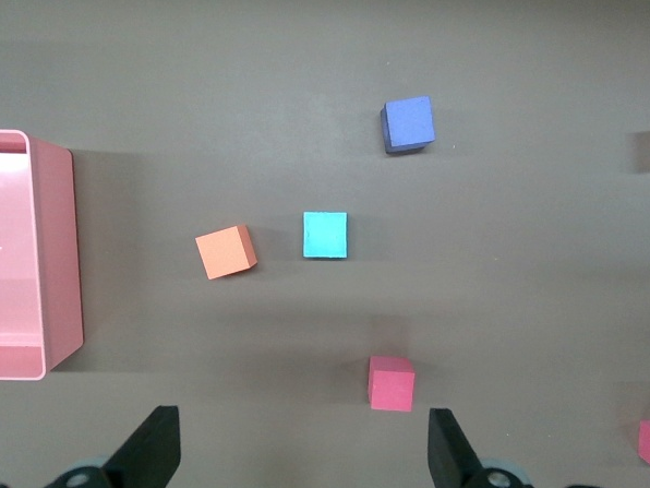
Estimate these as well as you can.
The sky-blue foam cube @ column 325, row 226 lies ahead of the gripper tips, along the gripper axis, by 41.5 centimetres.
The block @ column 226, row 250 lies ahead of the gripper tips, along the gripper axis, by 41.4 centimetres.
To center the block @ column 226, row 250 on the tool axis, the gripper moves 13.5 centimetres to the left and 3.6 centimetres up.
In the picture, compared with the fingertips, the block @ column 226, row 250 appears higher.
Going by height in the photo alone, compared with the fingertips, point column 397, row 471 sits lower.
